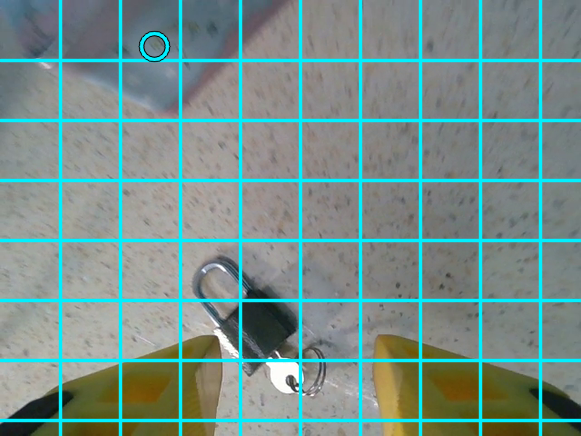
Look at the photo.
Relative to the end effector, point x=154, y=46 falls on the left.
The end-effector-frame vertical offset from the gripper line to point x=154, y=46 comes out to 73 mm up.
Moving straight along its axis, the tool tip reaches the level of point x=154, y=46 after 107 mm.
